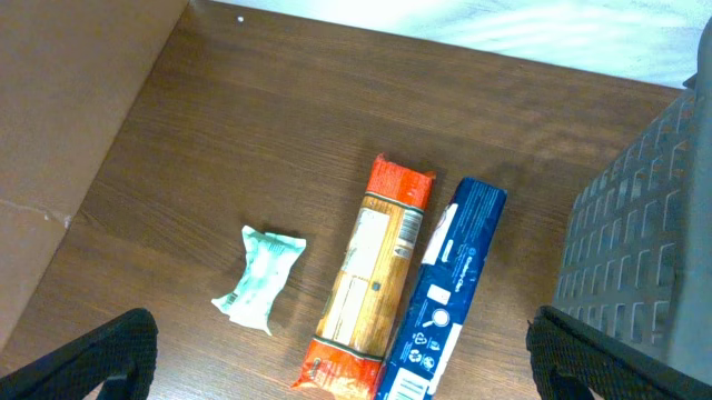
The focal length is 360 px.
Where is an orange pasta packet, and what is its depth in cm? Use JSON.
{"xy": [378, 272], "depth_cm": 42.8}
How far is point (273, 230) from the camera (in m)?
0.490
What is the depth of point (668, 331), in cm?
17.4
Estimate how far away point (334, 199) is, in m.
0.494
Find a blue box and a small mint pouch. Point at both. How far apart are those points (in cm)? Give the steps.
Blue box: pixel (451, 290), depth ≈ 37.9 cm
Small mint pouch: pixel (261, 279), depth ≈ 43.8 cm
Offset in the image plane ≈ 21.4 cm
Depth offset = 43.8 - 37.9 = 5.9 cm
Straight-line distance = √(offset in the image plane² + depth offset²) = √(21.4² + 5.9²) = 22.2 cm
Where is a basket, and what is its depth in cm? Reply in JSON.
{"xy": [629, 233], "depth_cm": 26.0}
